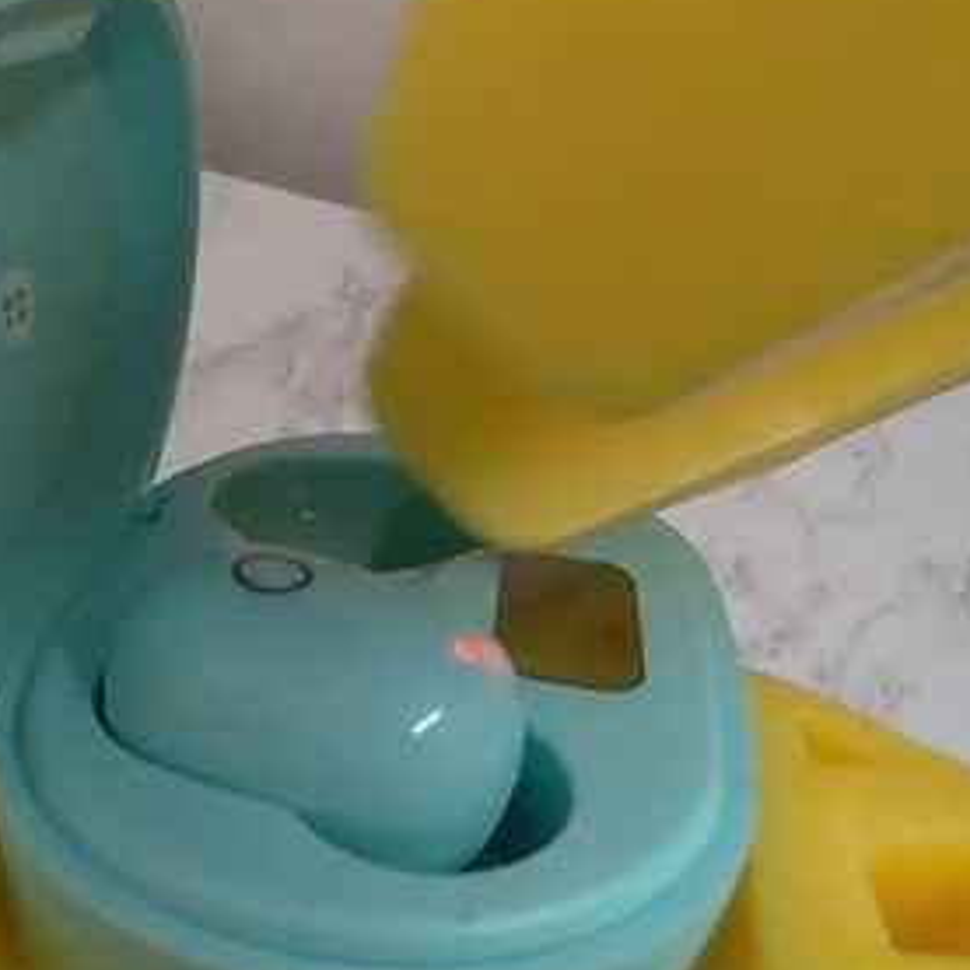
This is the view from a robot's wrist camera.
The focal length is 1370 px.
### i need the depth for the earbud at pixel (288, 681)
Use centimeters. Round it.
About 6 centimeters

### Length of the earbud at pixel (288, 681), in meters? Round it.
About 0.02 meters

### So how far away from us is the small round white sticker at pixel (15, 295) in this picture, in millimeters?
About 87 millimeters

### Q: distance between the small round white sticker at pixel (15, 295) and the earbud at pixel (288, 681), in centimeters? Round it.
About 3 centimeters

